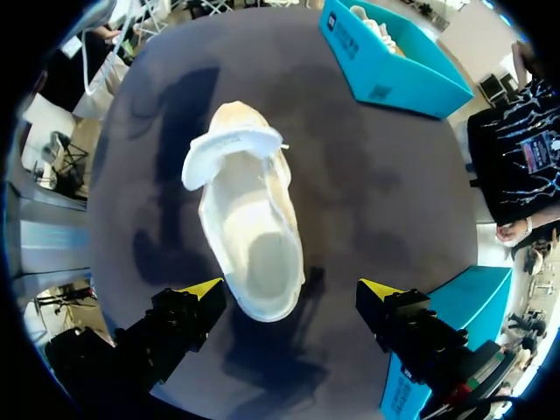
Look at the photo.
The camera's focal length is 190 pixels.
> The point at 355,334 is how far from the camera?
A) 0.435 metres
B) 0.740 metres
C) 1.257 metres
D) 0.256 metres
D
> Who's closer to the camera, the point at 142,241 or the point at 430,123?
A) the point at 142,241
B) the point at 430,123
A
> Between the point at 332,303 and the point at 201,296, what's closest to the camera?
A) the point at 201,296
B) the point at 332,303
A
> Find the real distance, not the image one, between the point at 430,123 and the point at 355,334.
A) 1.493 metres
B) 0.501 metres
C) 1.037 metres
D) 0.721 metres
B
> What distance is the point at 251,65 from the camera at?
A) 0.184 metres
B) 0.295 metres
B
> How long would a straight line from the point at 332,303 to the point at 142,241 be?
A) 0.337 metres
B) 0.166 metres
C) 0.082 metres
A
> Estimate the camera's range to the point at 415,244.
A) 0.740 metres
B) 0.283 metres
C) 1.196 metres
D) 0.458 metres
B
